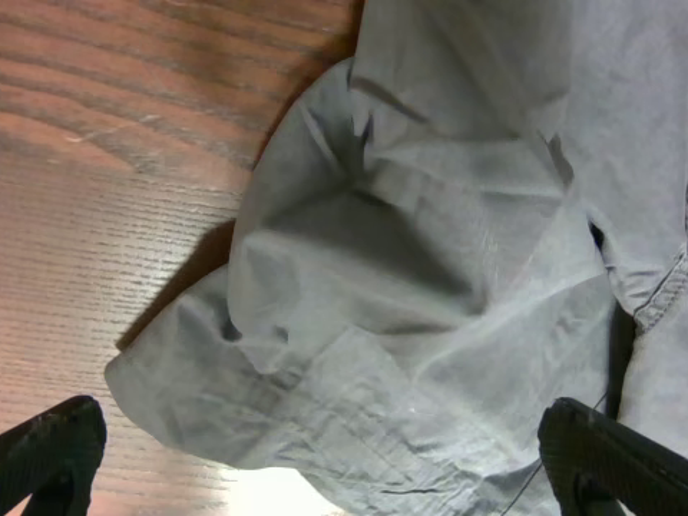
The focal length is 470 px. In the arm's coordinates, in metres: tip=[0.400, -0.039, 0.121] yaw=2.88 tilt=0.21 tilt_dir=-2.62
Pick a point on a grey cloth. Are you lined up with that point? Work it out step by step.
Grey cloth: at (361, 360)
Spot straight below the gripper: (286, 261)
Offset right in the picture ≈ 0.037 m
Offset up in the picture ≈ -0.055 m
Picture right, in the arm's axes = (cos(yaw), sin(yaw)) = (cos(2.88), sin(2.88)) = (-0.966, 0.259)
Picture up, in the arm's axes = (-sin(yaw), cos(yaw)) = (-0.259, -0.966)
Move = offset right * picture right + offset up * picture up = 0.037 * (-0.966, 0.259) + (-0.055) * (-0.259, -0.966) = (-0.021, 0.063) m
Target = tip + move = (0.400, -0.039) + (-0.021, 0.063) = (0.379, 0.024) m
Distance to move = sqrt((-0.021)^2 + 0.063^2) = 0.066 m
Lined up (within 0.02 m)? 0.066 >= 0.02, so no
